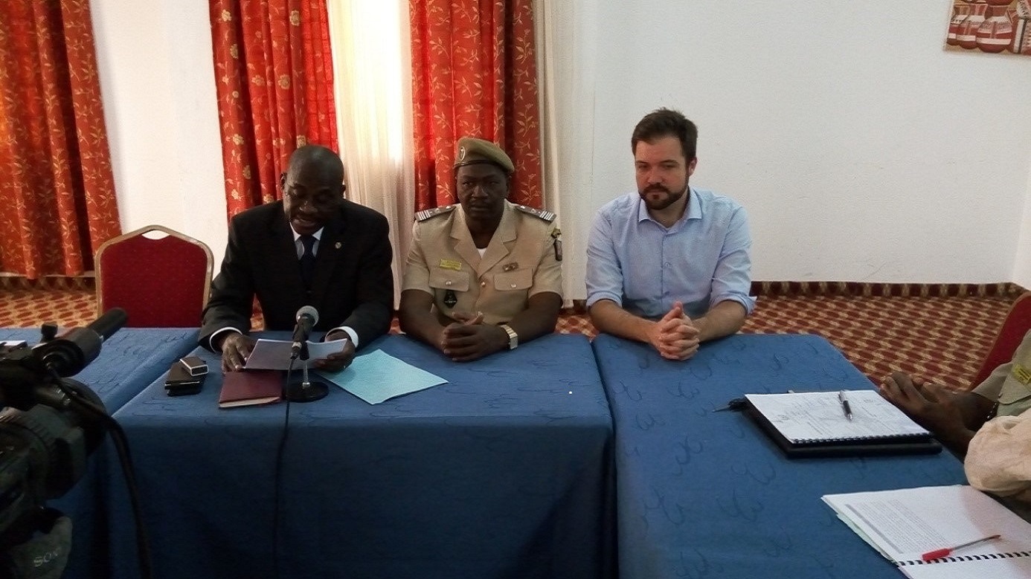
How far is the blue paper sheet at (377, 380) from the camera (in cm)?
171.6
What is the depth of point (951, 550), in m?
1.03
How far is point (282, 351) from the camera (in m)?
1.65
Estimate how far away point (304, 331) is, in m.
1.62
